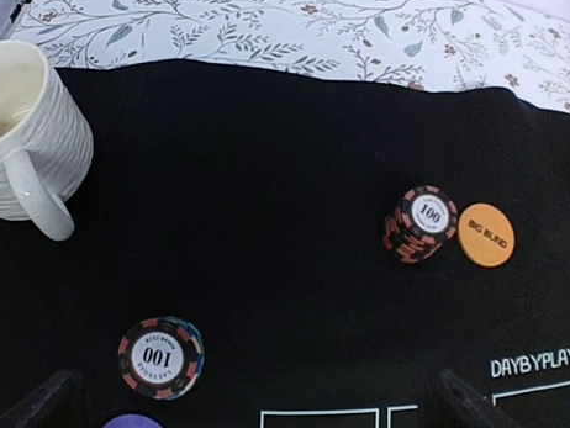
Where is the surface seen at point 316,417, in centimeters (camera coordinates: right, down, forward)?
(2.0, 12.0, 23.0)

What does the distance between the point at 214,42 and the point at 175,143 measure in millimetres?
109

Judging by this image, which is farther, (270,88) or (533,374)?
(270,88)

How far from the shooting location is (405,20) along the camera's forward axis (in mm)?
377

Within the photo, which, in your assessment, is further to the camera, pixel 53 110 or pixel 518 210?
pixel 518 210

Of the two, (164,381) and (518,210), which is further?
(518,210)

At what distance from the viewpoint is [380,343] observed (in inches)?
9.89

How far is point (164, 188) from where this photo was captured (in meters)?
0.277

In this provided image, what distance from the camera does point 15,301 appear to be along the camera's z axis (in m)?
0.233

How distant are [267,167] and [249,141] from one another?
0.081 ft

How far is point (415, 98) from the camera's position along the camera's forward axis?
333mm

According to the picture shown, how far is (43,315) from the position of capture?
0.233 m

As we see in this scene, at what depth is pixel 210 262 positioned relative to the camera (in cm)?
26.1

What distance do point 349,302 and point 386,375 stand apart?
52 millimetres

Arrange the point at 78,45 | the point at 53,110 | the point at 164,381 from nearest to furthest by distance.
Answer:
the point at 164,381, the point at 53,110, the point at 78,45

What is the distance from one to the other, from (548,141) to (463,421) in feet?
1.134

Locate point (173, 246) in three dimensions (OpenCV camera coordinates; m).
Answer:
(-0.071, 0.021, 0.262)

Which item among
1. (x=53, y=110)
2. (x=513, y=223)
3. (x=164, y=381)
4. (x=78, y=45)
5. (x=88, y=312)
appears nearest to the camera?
(x=164, y=381)

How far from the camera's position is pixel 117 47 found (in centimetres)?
32.7

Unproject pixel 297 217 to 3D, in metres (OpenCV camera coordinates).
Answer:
(0.009, 0.002, 0.280)

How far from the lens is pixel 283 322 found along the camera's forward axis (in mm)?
251

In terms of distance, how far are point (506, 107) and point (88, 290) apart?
14.59 inches

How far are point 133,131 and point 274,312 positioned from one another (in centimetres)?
16.5
